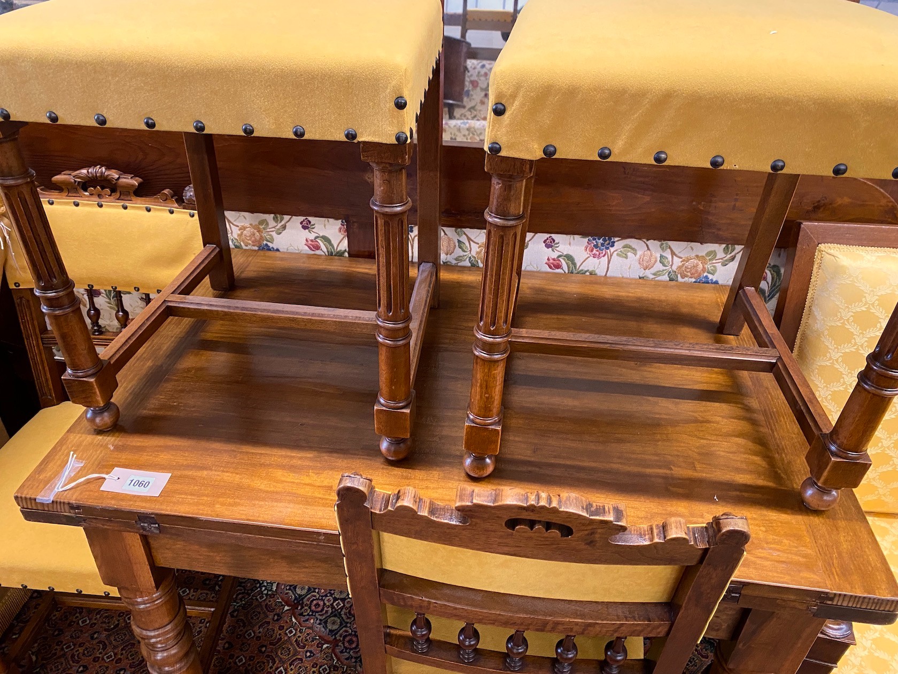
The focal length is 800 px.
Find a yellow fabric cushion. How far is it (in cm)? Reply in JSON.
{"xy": [526, 572], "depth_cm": 74.6}
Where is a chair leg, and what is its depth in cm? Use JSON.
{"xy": [392, 297], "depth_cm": 88.2}
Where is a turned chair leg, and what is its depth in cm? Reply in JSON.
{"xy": [496, 308], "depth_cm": 86.6}
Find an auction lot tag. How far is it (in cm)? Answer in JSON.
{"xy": [136, 482], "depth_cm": 95.2}
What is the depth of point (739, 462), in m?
1.025
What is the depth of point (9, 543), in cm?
123.1
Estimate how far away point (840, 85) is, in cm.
73.7
